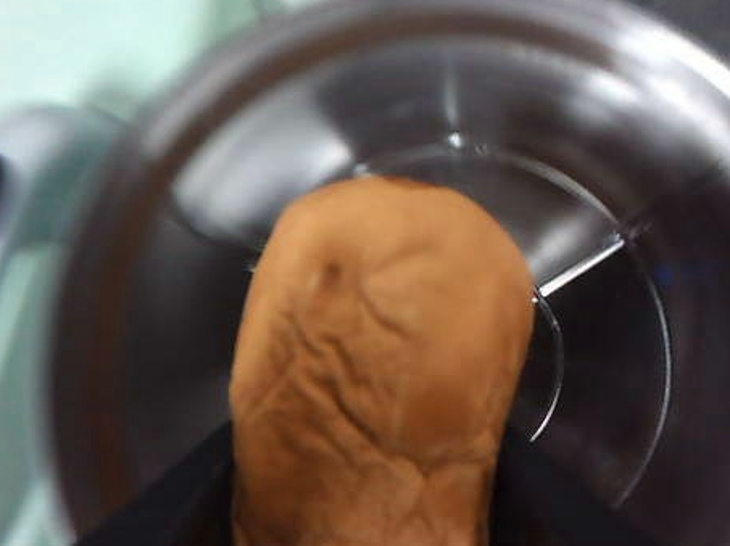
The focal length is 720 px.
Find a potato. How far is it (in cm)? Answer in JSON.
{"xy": [374, 417], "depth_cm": 10.3}
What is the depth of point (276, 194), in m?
0.155
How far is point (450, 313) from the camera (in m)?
0.104
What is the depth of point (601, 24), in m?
0.126
